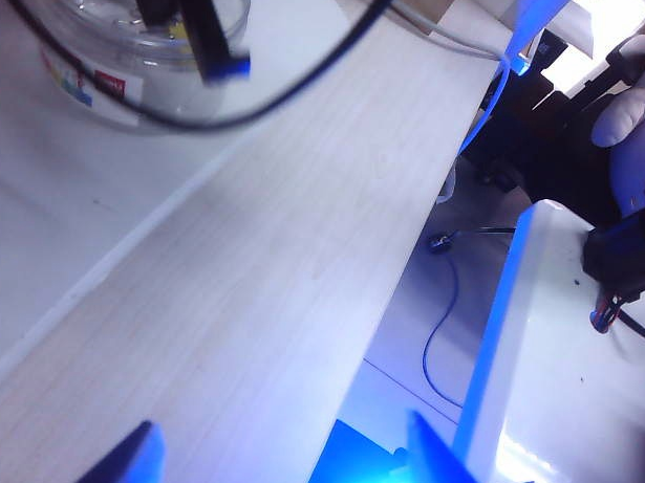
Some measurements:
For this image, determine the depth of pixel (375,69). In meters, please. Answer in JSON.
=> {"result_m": 0.458}
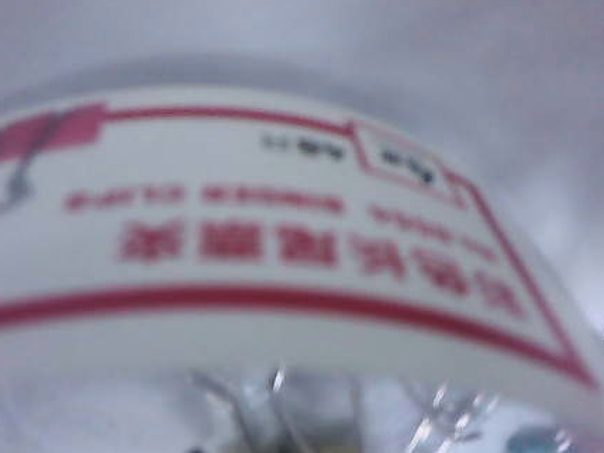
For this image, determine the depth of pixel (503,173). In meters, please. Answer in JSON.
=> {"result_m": 0.083}
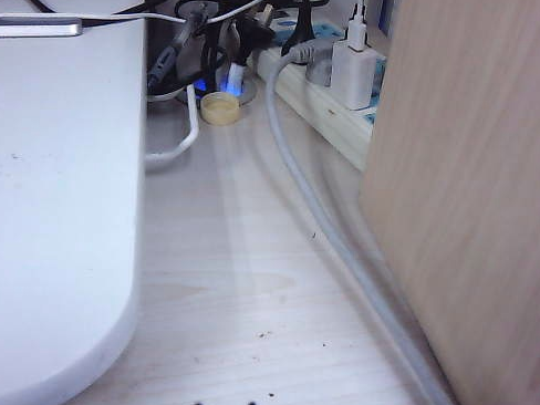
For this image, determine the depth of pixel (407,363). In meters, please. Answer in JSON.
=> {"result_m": 0.251}
